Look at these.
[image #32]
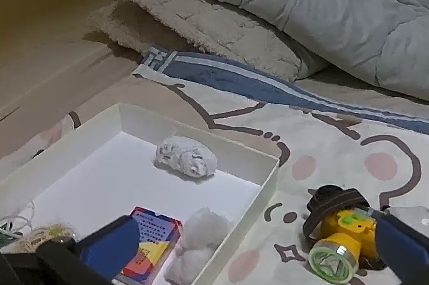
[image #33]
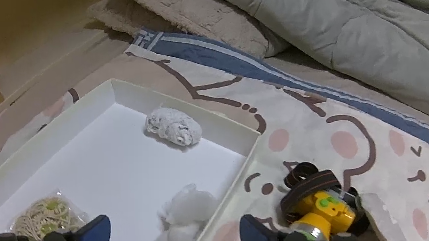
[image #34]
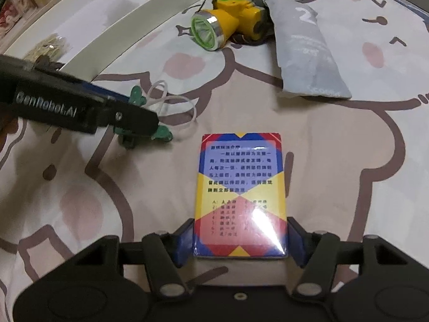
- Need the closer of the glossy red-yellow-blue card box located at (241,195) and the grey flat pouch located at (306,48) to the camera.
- the glossy red-yellow-blue card box
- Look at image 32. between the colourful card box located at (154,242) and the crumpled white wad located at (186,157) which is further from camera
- the crumpled white wad
